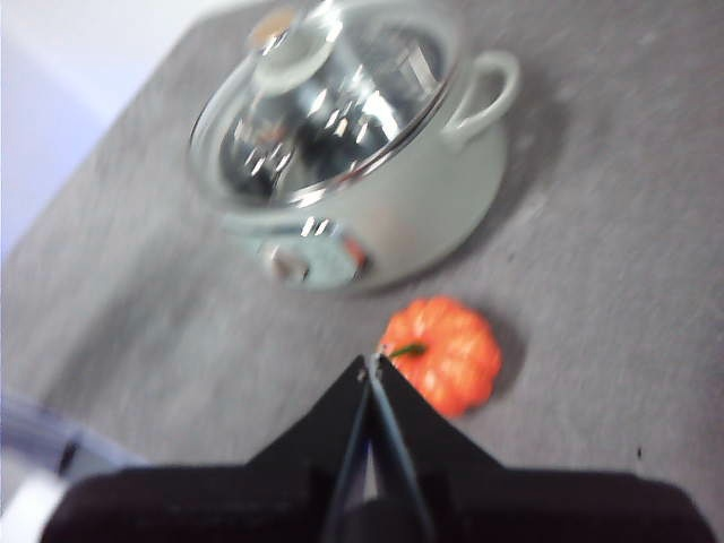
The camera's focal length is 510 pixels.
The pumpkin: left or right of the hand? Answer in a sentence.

For the pumpkin, it's right.

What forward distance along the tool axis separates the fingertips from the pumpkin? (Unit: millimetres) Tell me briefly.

172 millimetres more.

